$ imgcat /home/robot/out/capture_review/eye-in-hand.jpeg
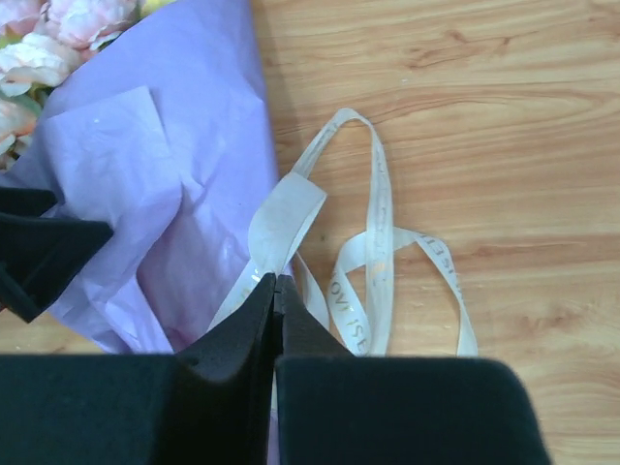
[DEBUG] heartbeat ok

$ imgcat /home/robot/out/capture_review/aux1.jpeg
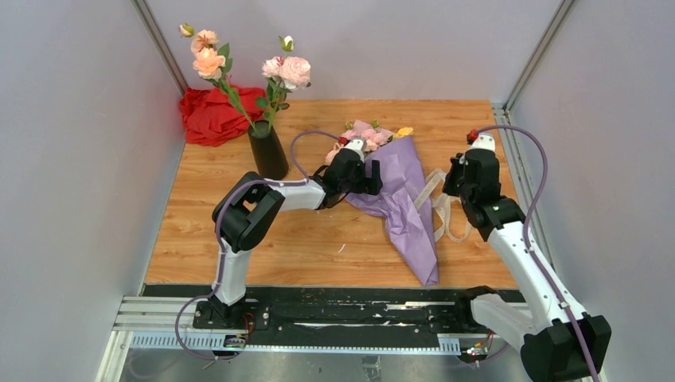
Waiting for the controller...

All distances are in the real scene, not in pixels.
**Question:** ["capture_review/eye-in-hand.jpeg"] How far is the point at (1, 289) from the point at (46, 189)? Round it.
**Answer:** Approx. 11 centimetres.

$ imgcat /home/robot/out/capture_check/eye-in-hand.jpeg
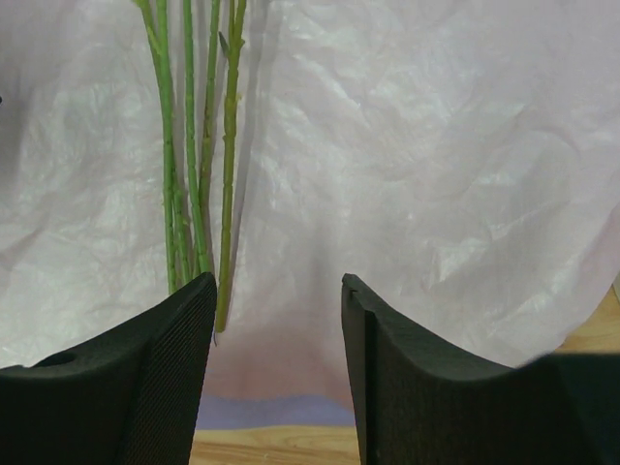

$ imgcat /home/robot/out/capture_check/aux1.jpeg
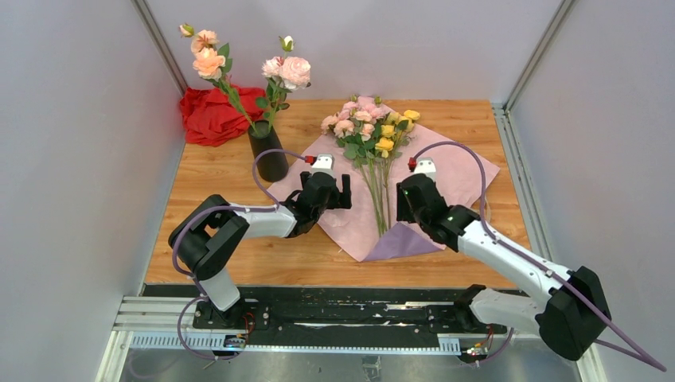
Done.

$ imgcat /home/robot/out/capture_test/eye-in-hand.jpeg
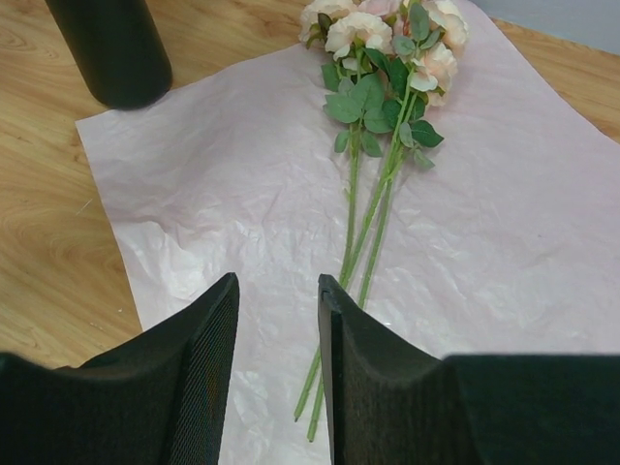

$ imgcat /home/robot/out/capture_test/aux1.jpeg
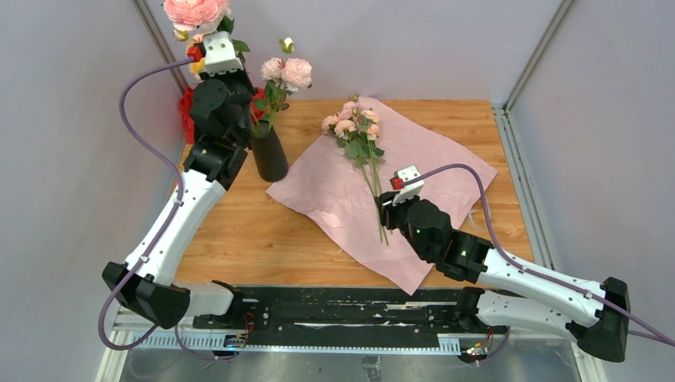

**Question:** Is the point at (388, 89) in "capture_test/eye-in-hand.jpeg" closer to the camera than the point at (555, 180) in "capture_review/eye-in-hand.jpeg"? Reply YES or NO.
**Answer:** NO.

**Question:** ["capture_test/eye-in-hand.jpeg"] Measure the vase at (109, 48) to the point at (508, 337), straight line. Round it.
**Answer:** Approx. 46 centimetres.

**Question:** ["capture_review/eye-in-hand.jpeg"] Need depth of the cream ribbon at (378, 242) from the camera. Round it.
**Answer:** Approx. 33 centimetres.

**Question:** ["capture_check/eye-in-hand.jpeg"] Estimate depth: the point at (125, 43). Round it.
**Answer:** Approx. 25 centimetres.

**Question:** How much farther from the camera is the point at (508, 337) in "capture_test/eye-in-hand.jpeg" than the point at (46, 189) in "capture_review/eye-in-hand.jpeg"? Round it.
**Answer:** 5 centimetres.

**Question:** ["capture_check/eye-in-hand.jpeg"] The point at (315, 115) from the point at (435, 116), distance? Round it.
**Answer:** Approx. 7 centimetres.

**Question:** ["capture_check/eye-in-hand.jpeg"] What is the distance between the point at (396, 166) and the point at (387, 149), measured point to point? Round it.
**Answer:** Approx. 1 centimetre.

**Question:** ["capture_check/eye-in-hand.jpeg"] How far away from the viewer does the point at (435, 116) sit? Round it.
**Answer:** Approx. 25 centimetres.

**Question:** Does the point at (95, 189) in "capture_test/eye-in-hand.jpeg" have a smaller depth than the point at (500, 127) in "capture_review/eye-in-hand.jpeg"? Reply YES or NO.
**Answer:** NO.

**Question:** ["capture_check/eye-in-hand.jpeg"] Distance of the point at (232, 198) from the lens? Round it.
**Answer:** Approx. 24 centimetres.

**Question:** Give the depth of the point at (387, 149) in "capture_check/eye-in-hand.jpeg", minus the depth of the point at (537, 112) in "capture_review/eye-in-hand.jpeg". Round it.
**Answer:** -8 centimetres.

